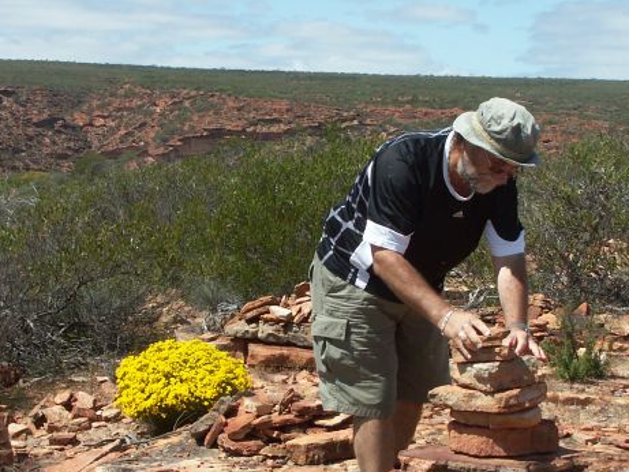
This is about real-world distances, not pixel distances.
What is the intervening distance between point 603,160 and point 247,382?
6068mm

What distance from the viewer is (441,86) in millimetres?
70308

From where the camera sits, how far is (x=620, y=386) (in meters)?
7.67

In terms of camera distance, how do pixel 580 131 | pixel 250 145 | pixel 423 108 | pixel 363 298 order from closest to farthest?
pixel 363 298, pixel 250 145, pixel 580 131, pixel 423 108

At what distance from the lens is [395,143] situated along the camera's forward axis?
4.09 metres

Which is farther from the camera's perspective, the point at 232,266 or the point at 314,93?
the point at 314,93

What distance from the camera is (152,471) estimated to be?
5841 mm

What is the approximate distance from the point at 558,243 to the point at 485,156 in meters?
7.48

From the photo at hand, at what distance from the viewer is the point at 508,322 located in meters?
4.10

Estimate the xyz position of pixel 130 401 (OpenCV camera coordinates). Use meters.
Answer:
(-1.30, 1.17, 7.43)

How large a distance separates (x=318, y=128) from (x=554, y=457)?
3954cm

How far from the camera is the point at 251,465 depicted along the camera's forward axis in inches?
236

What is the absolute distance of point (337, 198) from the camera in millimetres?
11834

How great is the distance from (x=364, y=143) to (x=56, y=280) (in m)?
4.27

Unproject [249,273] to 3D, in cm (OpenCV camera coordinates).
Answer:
(-71, 41, 1147)

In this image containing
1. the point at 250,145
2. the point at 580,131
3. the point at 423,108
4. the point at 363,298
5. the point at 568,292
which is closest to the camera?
the point at 363,298

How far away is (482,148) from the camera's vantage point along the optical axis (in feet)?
12.7

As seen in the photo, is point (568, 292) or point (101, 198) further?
point (101, 198)

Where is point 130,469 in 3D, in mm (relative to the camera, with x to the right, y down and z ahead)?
(-1029, 1306, 5877)

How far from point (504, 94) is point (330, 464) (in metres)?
55.6

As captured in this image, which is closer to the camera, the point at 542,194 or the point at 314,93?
the point at 542,194

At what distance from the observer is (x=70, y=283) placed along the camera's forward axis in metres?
11.3

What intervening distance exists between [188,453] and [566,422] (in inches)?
94.1
